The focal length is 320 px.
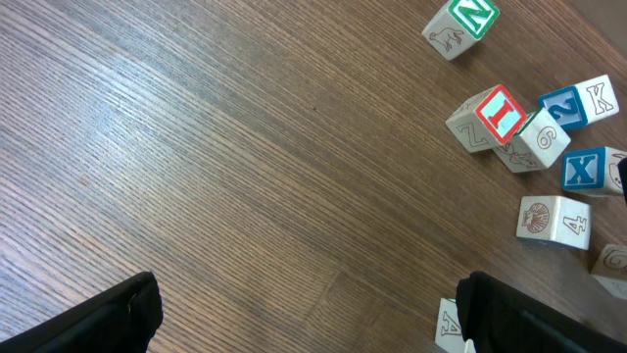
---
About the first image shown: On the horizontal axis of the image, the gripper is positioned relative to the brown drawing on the left.
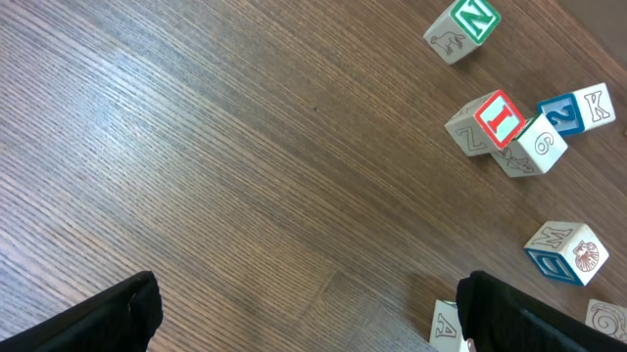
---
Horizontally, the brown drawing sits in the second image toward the right.
